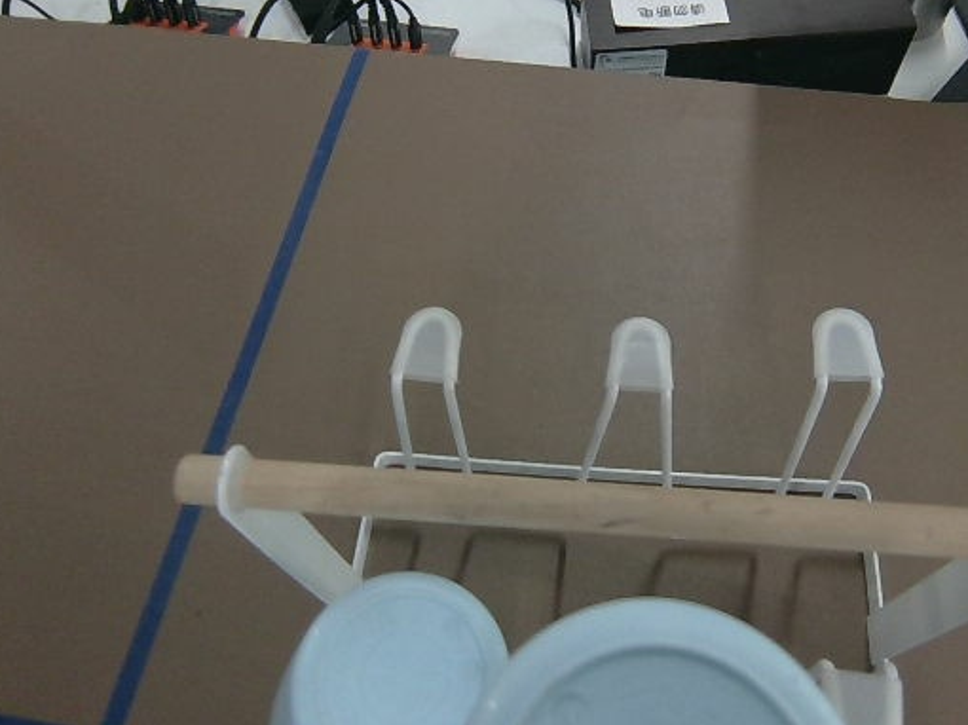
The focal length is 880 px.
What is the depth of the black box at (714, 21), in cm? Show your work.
Actual span ≈ 22.8 cm
Opposite edges: (581, 21), (913, 21)
Apparent span = 913 - 581 = 332 px
Depth = focal length * actual span / apparent span = 880 * 22.8 / 332 = 60.4 cm
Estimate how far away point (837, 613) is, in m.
0.384
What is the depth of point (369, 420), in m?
0.432
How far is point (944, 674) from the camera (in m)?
0.372
